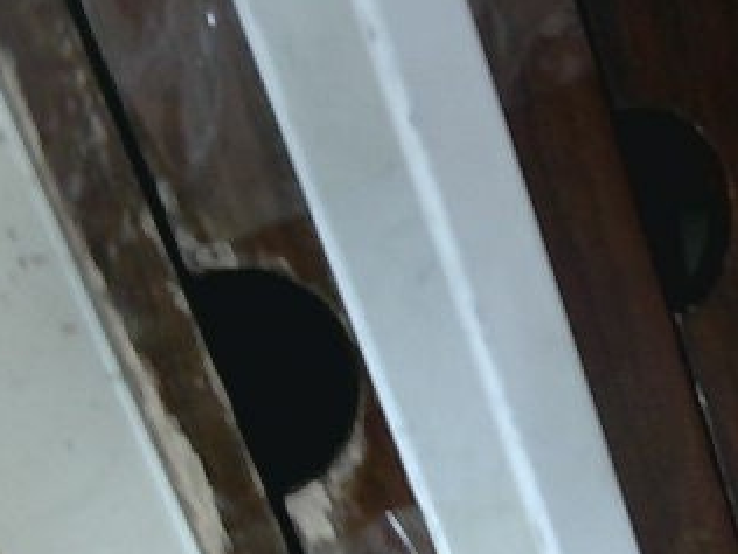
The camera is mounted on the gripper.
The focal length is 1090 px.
the depth at the surface at 218,244 in millimetres? Answer in a sentence.

By my estimate, the surface at 218,244 is 178 millimeters from the camera.

the depth at the surface at 223,57 in millimetres? Answer in a sentence.

By my estimate, the surface at 223,57 is 176 millimeters from the camera.

the depth at the surface at 641,220 in millimetres? Answer in a sentence.

By my estimate, the surface at 641,220 is 197 millimeters from the camera.

the depth at the surface at 325,468 in millimetres? Answer in a sentence.

By my estimate, the surface at 325,468 is 183 millimeters from the camera.

the depth at the surface at 542,52 in millimetres? Answer in a sentence.

By my estimate, the surface at 542,52 is 190 millimeters from the camera.

